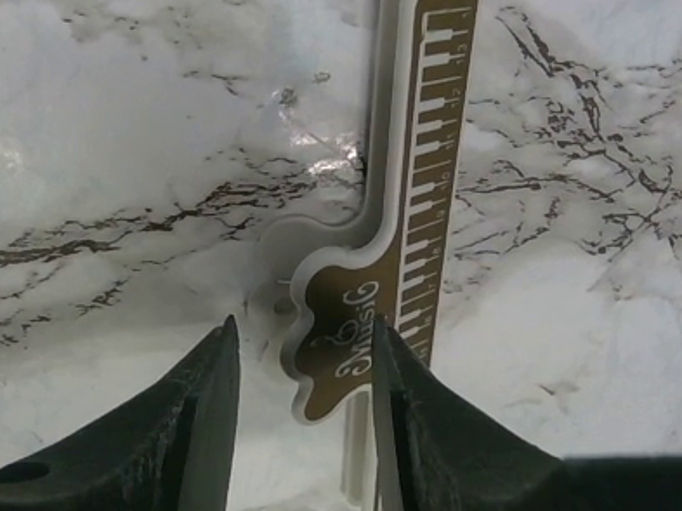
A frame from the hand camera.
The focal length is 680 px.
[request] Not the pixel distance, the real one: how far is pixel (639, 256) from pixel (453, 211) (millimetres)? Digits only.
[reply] 61
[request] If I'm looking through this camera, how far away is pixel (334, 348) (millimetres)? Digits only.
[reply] 150
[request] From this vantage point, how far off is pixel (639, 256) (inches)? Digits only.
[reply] 7.4
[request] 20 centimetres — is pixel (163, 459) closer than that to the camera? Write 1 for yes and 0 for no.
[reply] 1
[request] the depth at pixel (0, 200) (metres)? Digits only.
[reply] 0.133
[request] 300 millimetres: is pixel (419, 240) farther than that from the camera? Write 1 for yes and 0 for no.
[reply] 0
